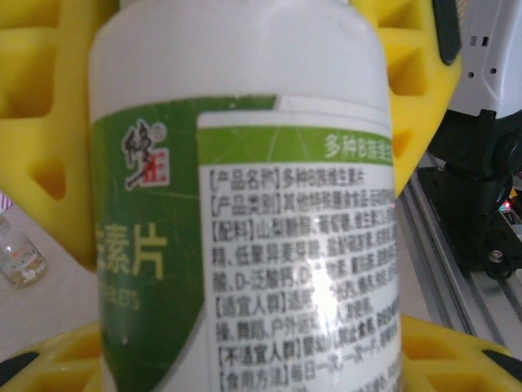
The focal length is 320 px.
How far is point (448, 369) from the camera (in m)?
0.055
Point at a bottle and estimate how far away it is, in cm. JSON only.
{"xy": [241, 159], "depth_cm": 4.3}
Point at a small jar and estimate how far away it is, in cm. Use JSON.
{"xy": [22, 265], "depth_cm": 41.9}
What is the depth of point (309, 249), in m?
0.045
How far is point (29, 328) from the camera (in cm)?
37.6
